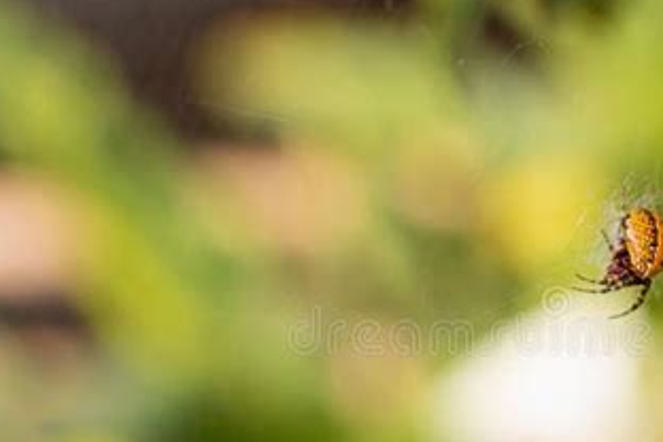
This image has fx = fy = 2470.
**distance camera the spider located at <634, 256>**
Close to 32.4 centimetres.

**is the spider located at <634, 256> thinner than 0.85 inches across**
yes

